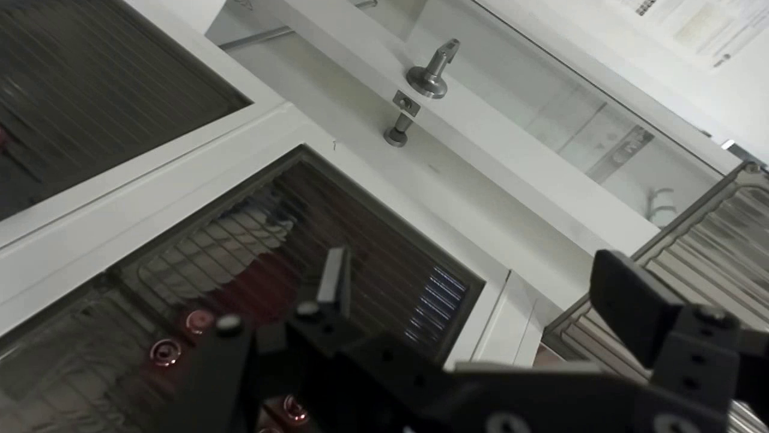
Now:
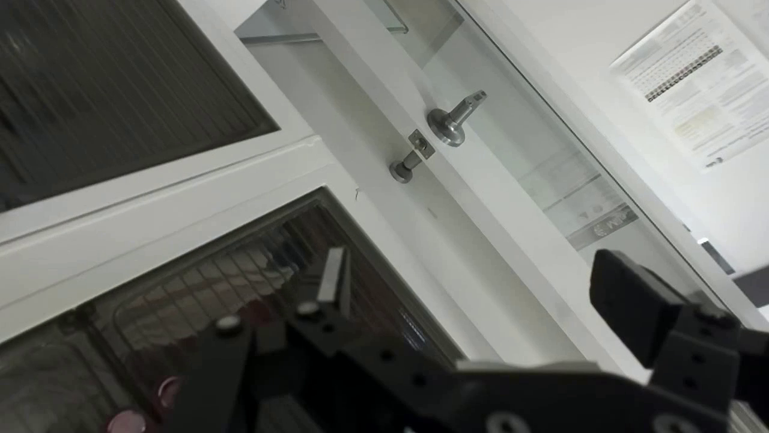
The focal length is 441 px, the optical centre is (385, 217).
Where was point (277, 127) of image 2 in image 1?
[250, 102]
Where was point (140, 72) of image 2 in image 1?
[118, 79]
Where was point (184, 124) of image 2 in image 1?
[166, 114]
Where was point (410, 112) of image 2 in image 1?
[388, 75]
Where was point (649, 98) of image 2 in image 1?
[640, 12]
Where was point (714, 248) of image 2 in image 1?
[742, 148]
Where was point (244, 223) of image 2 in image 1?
[236, 186]
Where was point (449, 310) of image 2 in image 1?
[439, 227]
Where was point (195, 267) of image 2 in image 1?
[199, 227]
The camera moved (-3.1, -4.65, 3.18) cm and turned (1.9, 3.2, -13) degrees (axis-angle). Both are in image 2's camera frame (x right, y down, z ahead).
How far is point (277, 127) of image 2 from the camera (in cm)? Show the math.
Same point in image 1: (250, 102)
Lens distortion: small
Without the rotation = (250, 102) rotated by (-1.9, -3.2, 13) degrees = (252, 85)
Shift in y = 85 − 127 = -42 px
Pixels from centre = 85 − 217 = -132 px
Depth = (focal length × move down − pixels from centre × move ahead) / shift = (441 × (-4.65) − (-132) × 3.18) / (-42) = (-2050.65 − (-419.76)) / (-42) = -1630.89 / (-42) = 38.8 cm
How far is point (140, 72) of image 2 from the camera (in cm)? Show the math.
Same point in image 1: (118, 79)
Lens distortion: small
Without the rotation = (118, 79) rotated by (-1.9, -3.2, 13) degrees = (125, 30)
Shift in y = 30 − 72 = -42 px
Pixels from centre = 30 − 217 = -187 px
Depth = (focal length × move down − pixels from centre × move ahead) / shift = (441 × (-4.65) − (-187) × 3.18) / (-42) = (-2050.65 − (-594.66)) / (-42) = -1455.99 / (-42) = 34.7 cm
